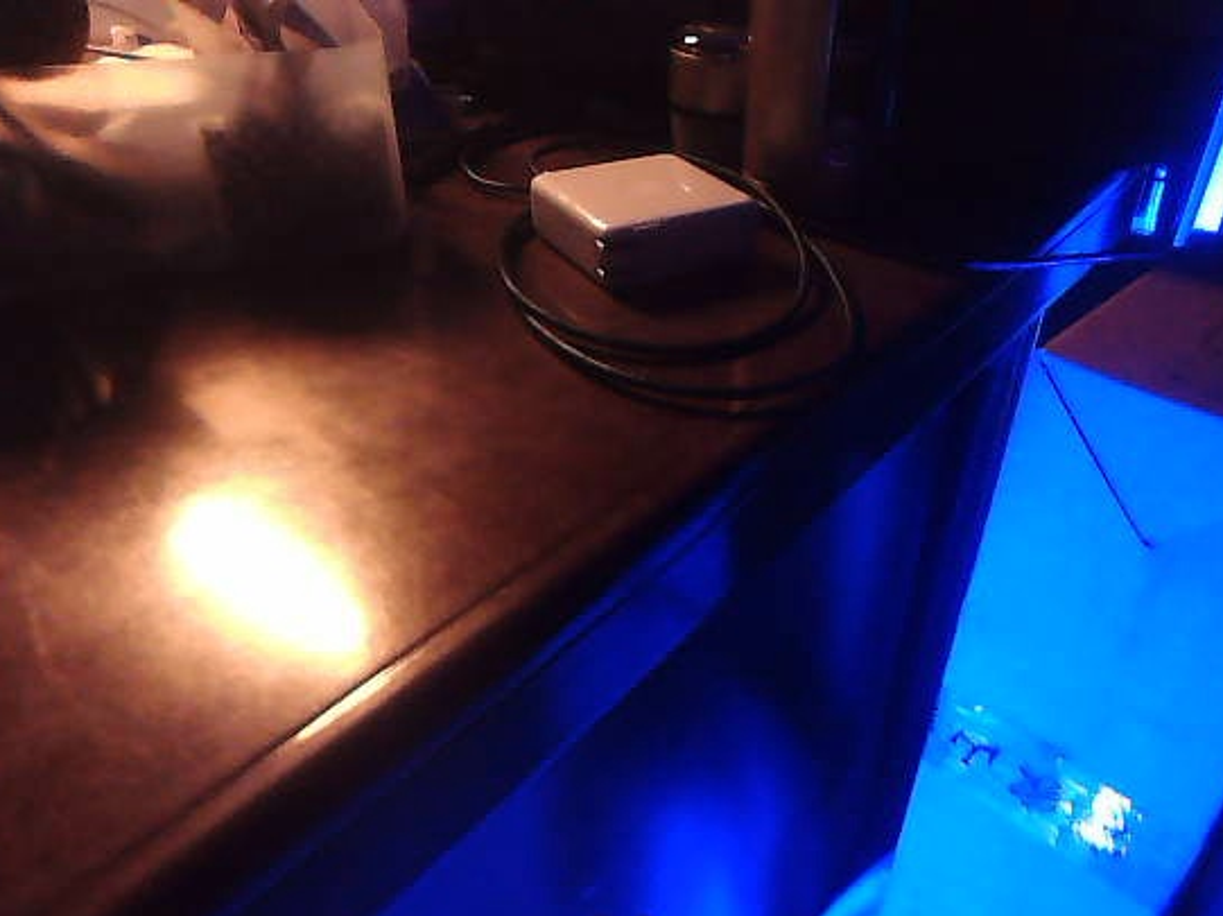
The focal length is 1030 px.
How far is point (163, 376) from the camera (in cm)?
37.4
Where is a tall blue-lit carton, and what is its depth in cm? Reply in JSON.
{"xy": [1208, 439], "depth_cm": 32.4}
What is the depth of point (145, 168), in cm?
41.1
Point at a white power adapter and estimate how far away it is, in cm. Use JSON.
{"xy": [645, 220], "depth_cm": 43.7}
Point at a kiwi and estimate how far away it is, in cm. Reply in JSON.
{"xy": [21, 32], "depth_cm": 37.0}
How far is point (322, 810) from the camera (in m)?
0.237
